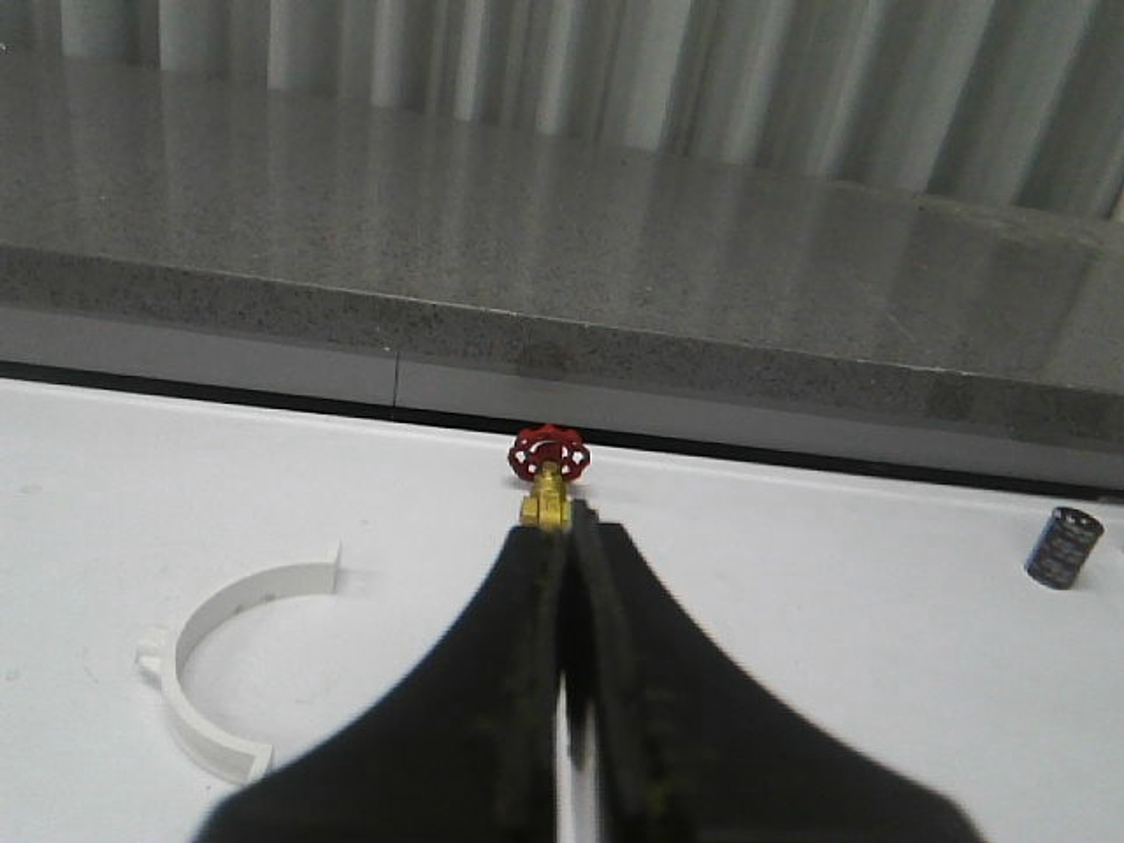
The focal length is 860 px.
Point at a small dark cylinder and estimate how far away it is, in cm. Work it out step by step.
Pixel: (1072, 534)
Edge pixels: (1043, 584), (1083, 512)
Span in the image = sqrt((1083 - 1043)^2 + (584 - 512)^2) = 82 px
Real span ≈ 5.2 cm
Depth = focal length * real span / span in the image = 860 * 5.2 / 82 = 54.5 cm
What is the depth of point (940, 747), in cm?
42.0
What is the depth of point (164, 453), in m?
0.532
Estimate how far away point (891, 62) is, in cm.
103.0
